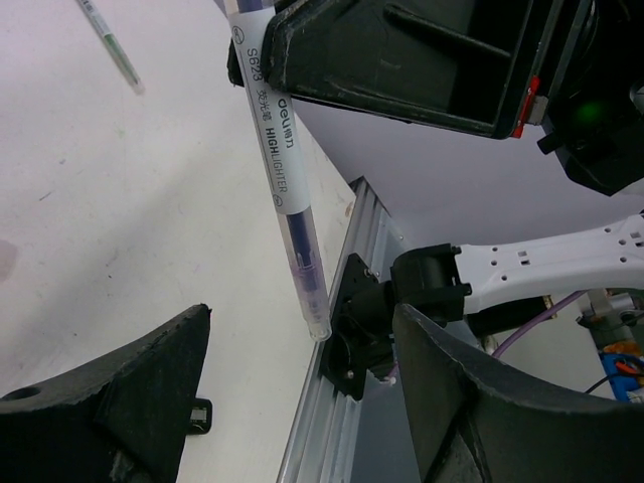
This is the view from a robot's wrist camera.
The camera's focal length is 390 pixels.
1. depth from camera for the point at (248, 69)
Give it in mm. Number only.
87
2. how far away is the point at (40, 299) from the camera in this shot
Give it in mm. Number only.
234
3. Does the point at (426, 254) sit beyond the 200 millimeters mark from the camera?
yep
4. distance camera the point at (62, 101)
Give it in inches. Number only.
11.5
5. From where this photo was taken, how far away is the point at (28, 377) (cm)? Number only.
21.6
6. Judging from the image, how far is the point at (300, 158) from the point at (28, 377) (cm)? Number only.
21.7
